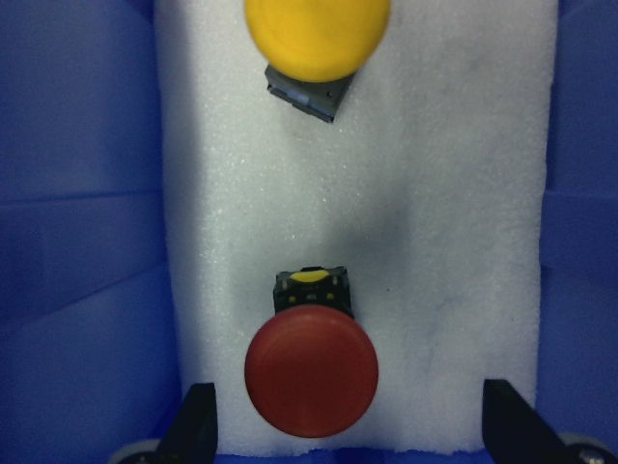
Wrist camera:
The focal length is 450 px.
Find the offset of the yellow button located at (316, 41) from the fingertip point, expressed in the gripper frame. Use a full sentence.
The move that takes the tool tip to the yellow button located at (316, 41), in its own frame, is 1 cm to the left, 11 cm up and 3 cm back.
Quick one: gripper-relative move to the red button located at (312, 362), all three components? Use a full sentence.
Measured from the fingertips in the gripper frame, the red button located at (312, 362) lies 1 cm to the left, 3 cm up and 3 cm back.
